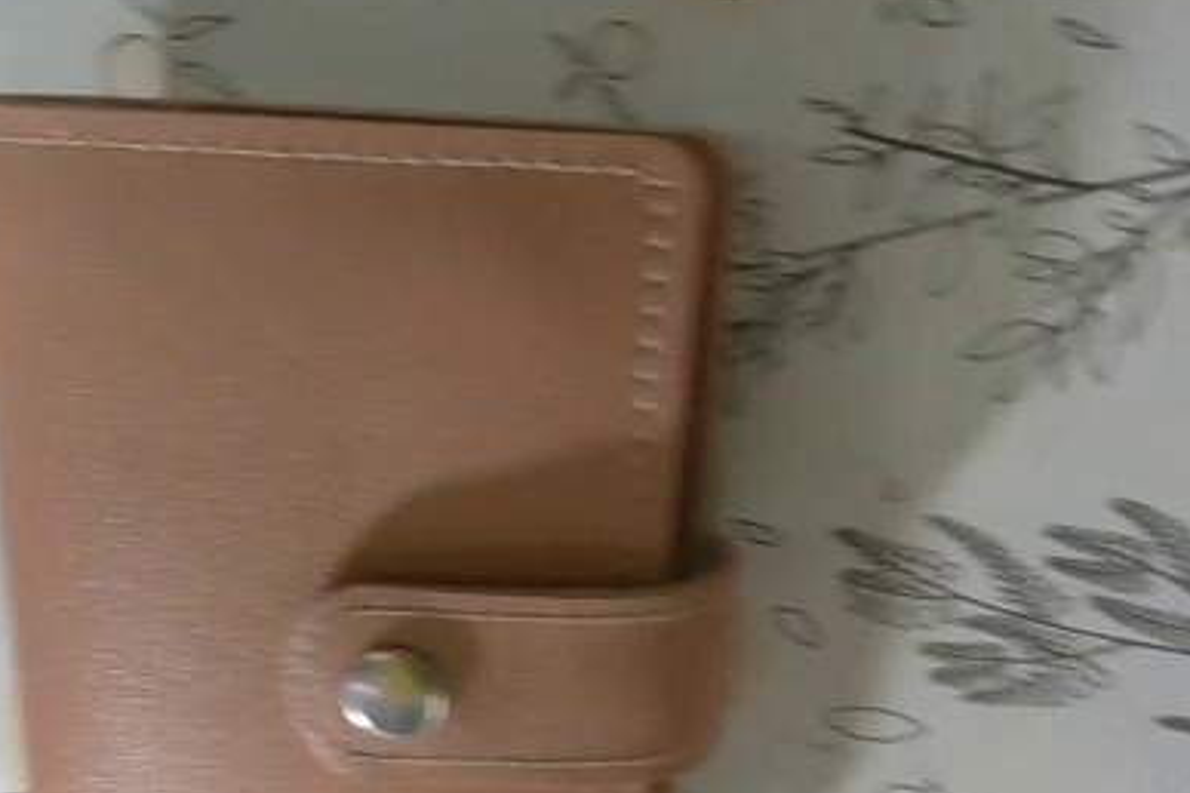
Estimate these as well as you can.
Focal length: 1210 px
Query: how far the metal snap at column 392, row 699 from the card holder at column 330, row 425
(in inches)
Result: Around 1 in.
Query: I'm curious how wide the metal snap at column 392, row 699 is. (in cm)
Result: Around 1 cm.
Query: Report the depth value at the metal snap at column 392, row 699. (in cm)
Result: Around 12 cm.
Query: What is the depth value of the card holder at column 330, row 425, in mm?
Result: Around 113 mm.
